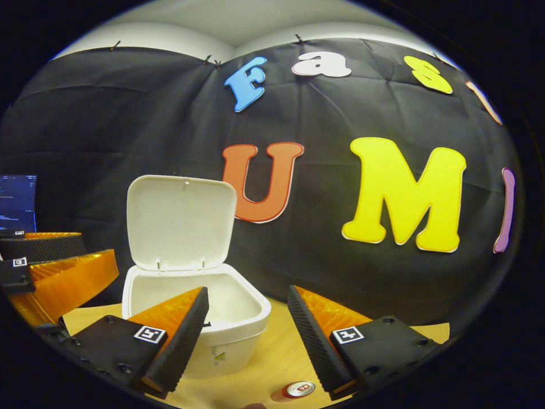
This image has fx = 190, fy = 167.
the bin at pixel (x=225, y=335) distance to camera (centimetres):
17
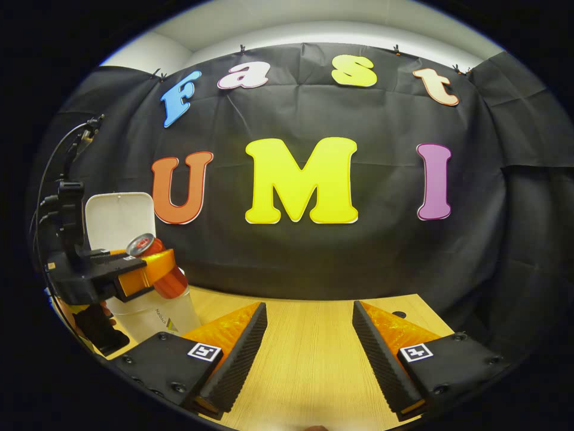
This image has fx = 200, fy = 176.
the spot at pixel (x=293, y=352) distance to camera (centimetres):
38
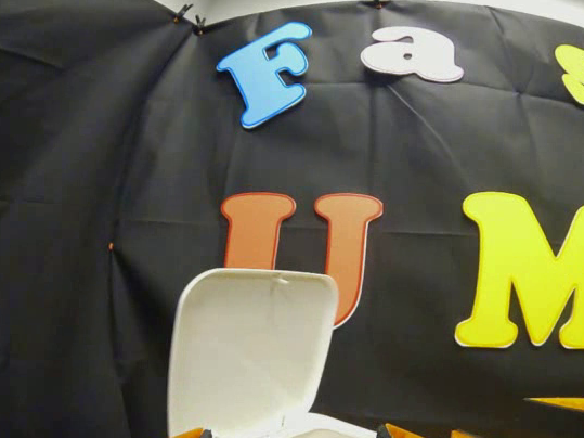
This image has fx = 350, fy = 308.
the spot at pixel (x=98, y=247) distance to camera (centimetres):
66
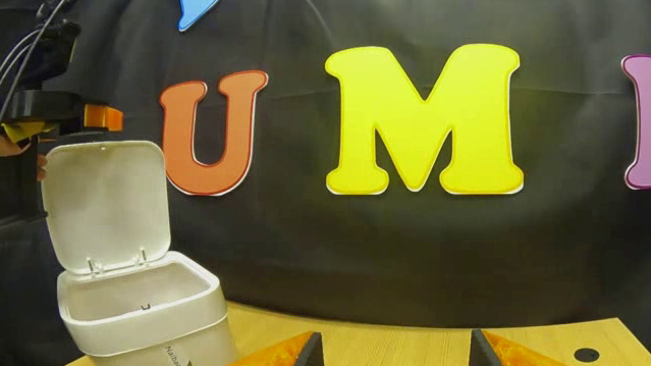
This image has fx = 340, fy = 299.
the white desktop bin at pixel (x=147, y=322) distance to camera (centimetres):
28
